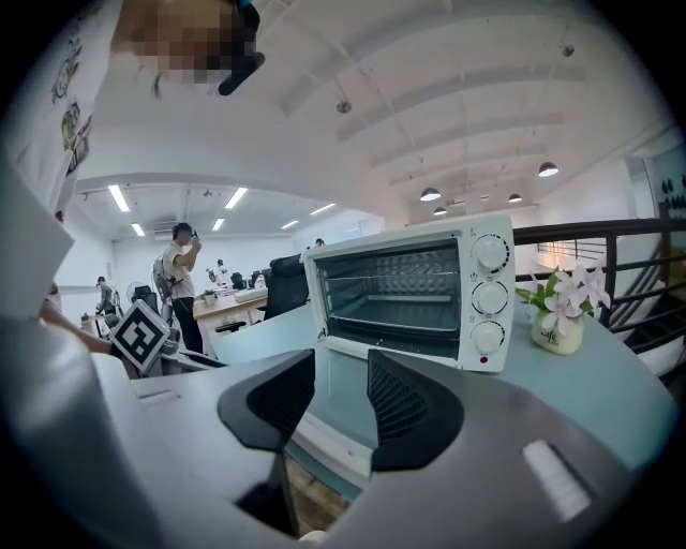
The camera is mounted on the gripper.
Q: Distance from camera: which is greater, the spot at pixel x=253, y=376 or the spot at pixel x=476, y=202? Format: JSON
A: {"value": "spot at pixel x=476, y=202"}
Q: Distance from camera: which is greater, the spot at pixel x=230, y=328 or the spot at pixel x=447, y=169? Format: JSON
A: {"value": "spot at pixel x=447, y=169"}
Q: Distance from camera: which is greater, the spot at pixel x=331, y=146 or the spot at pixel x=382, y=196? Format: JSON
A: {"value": "spot at pixel x=382, y=196"}
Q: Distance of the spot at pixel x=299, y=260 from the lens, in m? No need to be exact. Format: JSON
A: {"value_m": 1.3}
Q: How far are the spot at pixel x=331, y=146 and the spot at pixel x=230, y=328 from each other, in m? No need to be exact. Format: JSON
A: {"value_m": 3.6}
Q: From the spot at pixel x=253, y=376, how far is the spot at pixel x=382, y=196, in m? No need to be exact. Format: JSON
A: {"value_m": 5.1}
